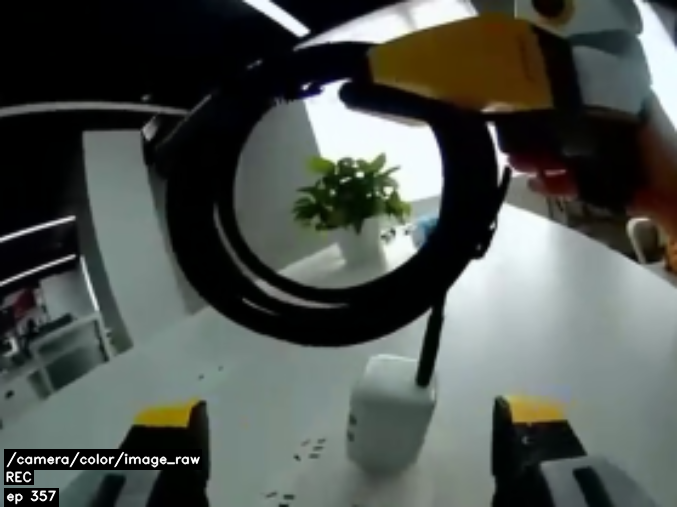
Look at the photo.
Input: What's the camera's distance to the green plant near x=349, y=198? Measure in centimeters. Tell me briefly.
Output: It's roughly 82 cm from the lens.
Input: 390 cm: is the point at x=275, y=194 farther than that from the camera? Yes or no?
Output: No.
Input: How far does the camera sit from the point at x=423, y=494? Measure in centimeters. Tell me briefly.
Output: The point at x=423, y=494 sits about 11 cm away.
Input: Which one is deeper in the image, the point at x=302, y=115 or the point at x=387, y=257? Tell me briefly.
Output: The point at x=302, y=115.
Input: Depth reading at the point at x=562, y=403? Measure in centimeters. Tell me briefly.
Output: 13 cm or so.
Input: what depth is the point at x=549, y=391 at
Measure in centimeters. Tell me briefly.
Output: Close to 14 cm.
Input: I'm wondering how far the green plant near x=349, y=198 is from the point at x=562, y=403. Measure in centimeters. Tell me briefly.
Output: About 75 cm apart.
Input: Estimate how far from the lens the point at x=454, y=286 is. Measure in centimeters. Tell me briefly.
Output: Maybe 42 cm.
